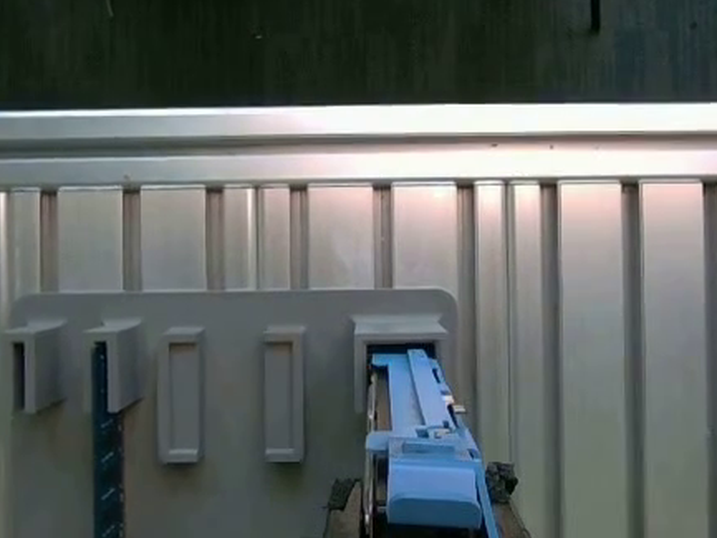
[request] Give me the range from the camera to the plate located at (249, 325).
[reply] The plate located at (249, 325) sits about 12.0 in away.
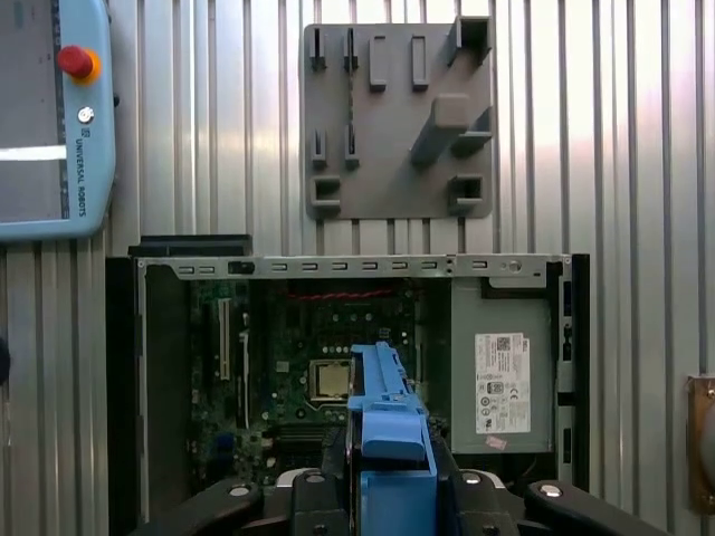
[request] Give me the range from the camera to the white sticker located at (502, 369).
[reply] The white sticker located at (502, 369) sits about 13.4 in away.
